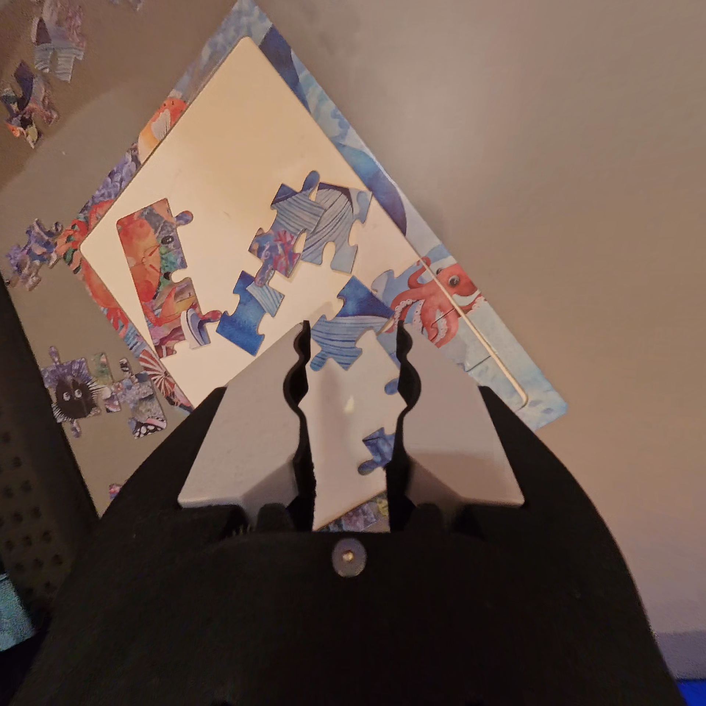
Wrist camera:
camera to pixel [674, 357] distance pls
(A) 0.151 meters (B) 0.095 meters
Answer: (A)
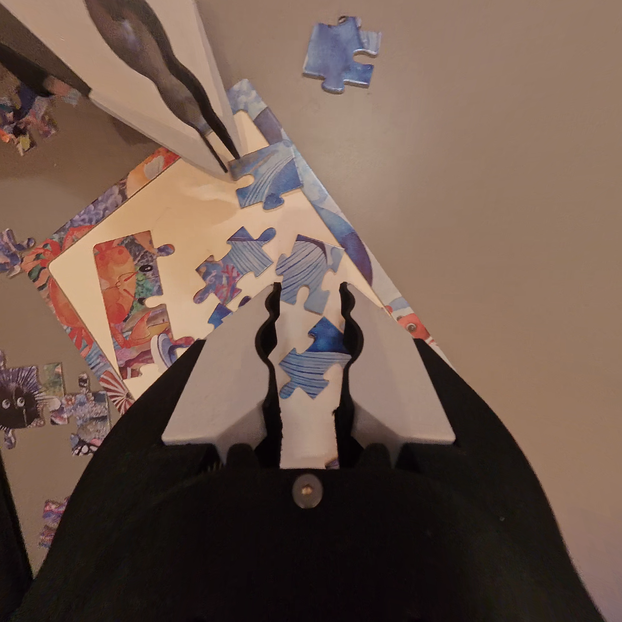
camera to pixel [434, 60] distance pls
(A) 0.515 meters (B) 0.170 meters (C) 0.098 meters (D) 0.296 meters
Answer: (B)
